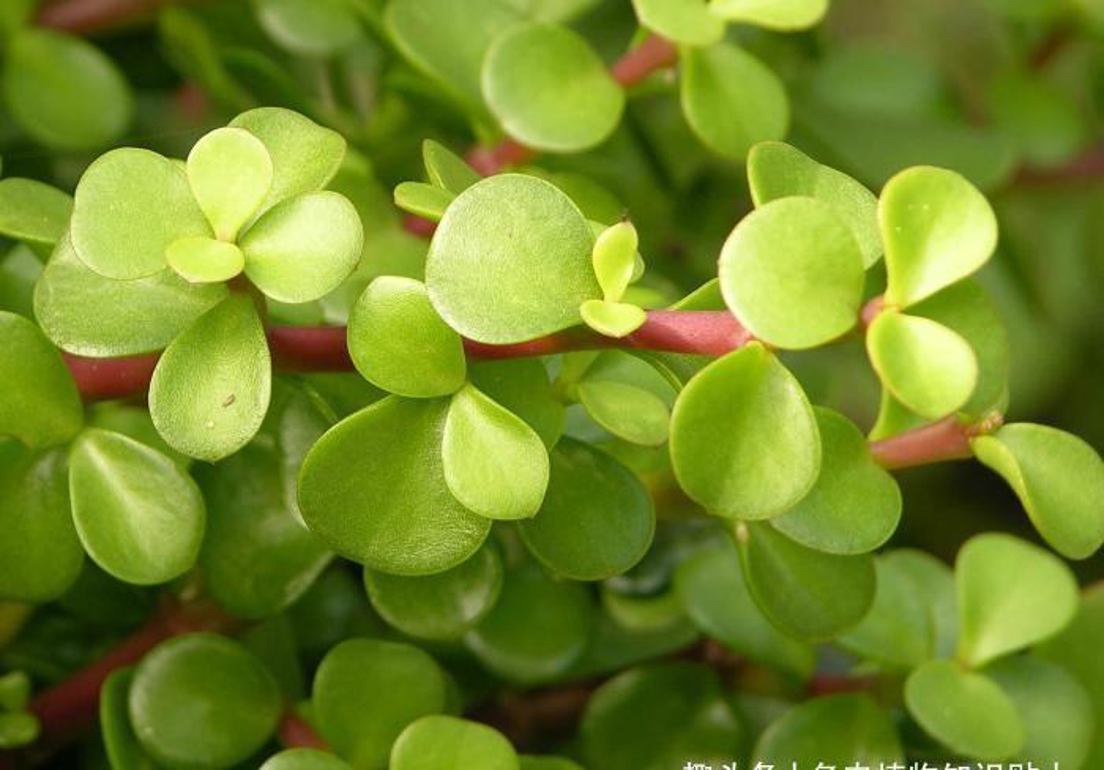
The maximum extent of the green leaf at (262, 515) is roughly 0.8 inches.
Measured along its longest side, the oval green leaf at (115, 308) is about 0.6 inches.
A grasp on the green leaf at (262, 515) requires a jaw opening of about 0.5 inches.
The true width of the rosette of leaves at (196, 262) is 1.1 inches.
